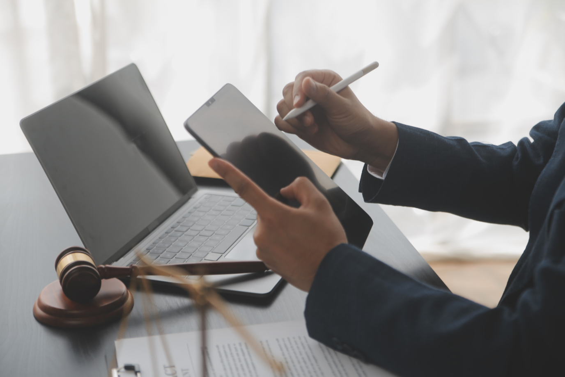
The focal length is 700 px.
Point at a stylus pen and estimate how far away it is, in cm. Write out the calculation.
Location: (334, 88)
Edges: (282, 119), (377, 63)
Span in pixels = sqrt((377 - 282)**2 + (119 - 63)**2) = 110 px
Real span ~ 14.9 cm
Depth = focal length * real span / span in pixels = 700 * 14.9 / 110 = 94.8 cm
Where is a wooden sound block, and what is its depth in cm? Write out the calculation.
Location: (83, 311)
Edges: (33, 311), (133, 300)
Span in pixels = sqrt((133 - 33)**2 + (311 - 300)**2) = 101 px
Real span ~ 10.5 cm
Depth = focal length * real span / span in pixels = 700 * 10.5 / 101 = 72.8 cm
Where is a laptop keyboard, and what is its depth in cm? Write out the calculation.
Location: (203, 231)
Edges: (130, 264), (251, 206)
Span in pixels = sqrt((251 - 130)**2 + (264 - 206)**2) = 134 px
Real span ~ 17.2 cm
Depth = focal length * real span / span in pixels = 700 * 17.2 / 134 = 89.9 cm
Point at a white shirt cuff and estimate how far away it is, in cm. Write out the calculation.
Location: (379, 171)
Edges: (373, 175), (398, 148)
Span in pixels = sqrt((398 - 373)**2 + (175 - 148)**2) = 37 px
Real span ~ 5.2 cm
Depth = focal length * real span / span in pixels = 700 * 5.2 / 37 = 98.4 cm
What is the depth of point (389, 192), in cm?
93.0
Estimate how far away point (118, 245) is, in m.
0.83
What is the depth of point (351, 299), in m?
0.69
